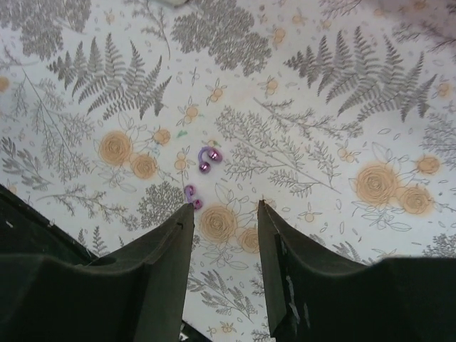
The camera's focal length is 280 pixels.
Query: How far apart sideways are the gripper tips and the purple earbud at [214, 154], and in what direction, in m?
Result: 0.013 m to the left
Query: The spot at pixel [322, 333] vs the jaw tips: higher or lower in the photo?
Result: lower
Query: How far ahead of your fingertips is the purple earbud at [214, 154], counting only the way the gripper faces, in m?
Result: 0.125 m
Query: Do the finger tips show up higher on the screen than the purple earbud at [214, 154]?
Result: no
